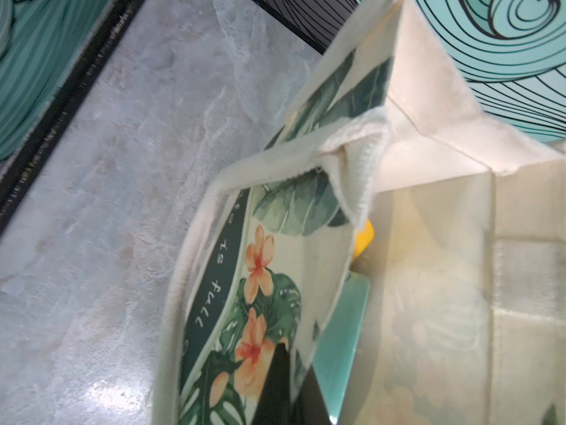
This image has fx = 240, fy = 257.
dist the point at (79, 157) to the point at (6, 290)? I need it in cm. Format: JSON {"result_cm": 14.1}
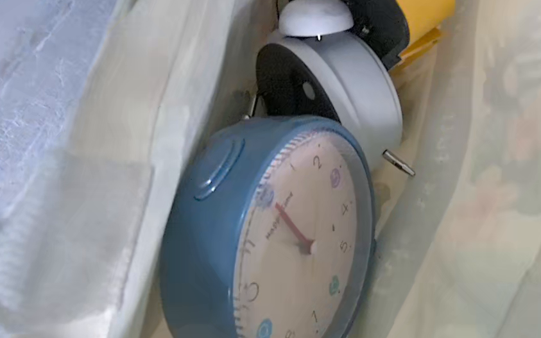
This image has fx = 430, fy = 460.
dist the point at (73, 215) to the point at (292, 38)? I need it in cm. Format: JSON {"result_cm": 17.6}
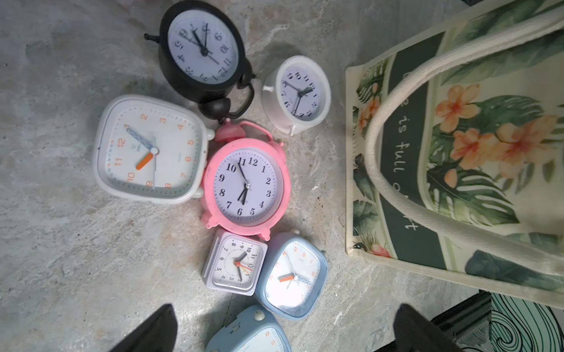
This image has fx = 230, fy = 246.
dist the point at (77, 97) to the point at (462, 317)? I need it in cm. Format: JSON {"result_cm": 81.3}
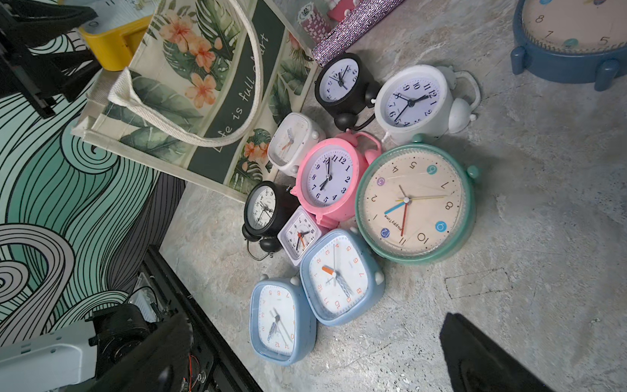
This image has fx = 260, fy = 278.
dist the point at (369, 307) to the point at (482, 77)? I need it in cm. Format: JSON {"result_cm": 28.6}
